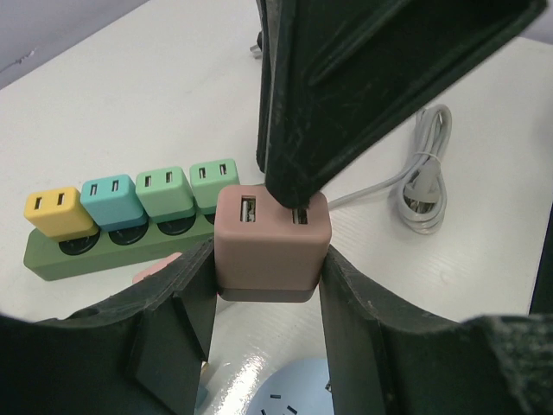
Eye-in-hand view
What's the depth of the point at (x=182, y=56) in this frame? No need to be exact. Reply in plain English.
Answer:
The point at (x=182, y=56) lies at roughly 52 cm from the camera.
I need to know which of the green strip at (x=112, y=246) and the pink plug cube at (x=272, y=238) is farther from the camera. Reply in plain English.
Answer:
Between the green strip at (x=112, y=246) and the pink plug cube at (x=272, y=238), the one lying at greater depth is the green strip.
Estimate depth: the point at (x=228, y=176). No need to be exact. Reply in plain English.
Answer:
From the viewpoint of this photo, the point at (x=228, y=176) is 28 cm away.
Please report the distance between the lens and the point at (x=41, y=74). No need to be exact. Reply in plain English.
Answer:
The point at (x=41, y=74) lies at roughly 50 cm from the camera.
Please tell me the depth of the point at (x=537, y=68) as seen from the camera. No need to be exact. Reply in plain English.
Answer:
Looking through the camera, the point at (x=537, y=68) is about 48 cm away.
